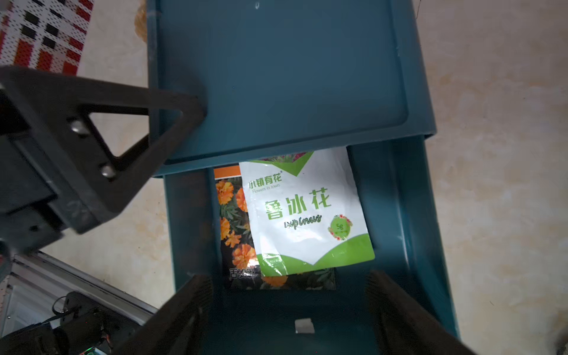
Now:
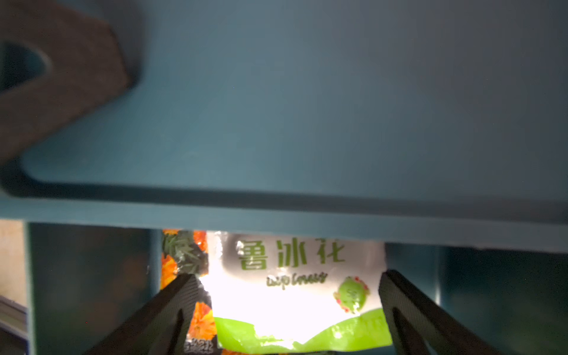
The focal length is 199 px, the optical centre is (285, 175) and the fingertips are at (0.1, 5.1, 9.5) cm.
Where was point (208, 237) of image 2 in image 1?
[246, 202]
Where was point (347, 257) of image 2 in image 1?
[332, 202]
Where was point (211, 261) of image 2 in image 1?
[250, 217]
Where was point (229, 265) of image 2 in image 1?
[260, 218]
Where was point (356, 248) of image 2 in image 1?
[336, 194]
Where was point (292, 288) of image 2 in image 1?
[300, 228]
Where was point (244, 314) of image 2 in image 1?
[273, 248]
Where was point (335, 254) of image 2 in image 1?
[324, 202]
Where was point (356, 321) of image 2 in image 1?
[346, 244]
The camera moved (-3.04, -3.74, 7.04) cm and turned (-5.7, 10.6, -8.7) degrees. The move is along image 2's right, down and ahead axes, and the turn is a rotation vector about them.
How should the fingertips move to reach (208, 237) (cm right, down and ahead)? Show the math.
In image 1: (246, 202)
Lens distortion: small
Corrected for the turn = (246, 202) rotated by (5.7, -10.6, 8.7) degrees = (204, 174)
Parallax in y = 174 - 237 = -63 px
Pixels from centre = 174 - 175 = -1 px
Depth = (focal length * move down - pixels from centre * move ahead) / parallax = (199 * (-3.74) - (-1) * 7.04) / (-63) = (-744.26 - (-7.04)) / (-63) = -737.22 / (-63) = 11.7 cm
Right of the camera ~ -4.5 cm
Down from the camera ~ 3.4 cm
Offset = (right, down, depth) - fingertips = (-4.5, 3.4, 11.7) - (0.1, 5.1, 9.5) = (-4.6, -1.7, 2.2) cm
Is that point where the fingertips would close? no
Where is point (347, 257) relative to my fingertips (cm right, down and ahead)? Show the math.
In image 1: (332, 202)
Lens distortion: small
Corrected for the turn = (332, 202) rotated by (5.7, -10.6, 8.7) degrees = (291, 185)
Parallax in y = 185 - 257 = -72 px
Pixels from centre = 185 - 175 = 10 px
Depth = (focal length * move down - pixels from centre * move ahead) / parallax = (199 * (-3.74) - 10 * 7.04) / (-72) = (-744.26 - 70.4) / (-72) = -814.66 / (-72) = 11.3 cm
Right of the camera ~ 3.6 cm
Down from the camera ~ 4.4 cm
Offset = (right, down, depth) - fingertips = (3.6, 4.4, 11.3) - (0.1, 5.1, 9.5) = (3.5, -0.7, 1.8) cm
Is that point where the fingertips would close? no
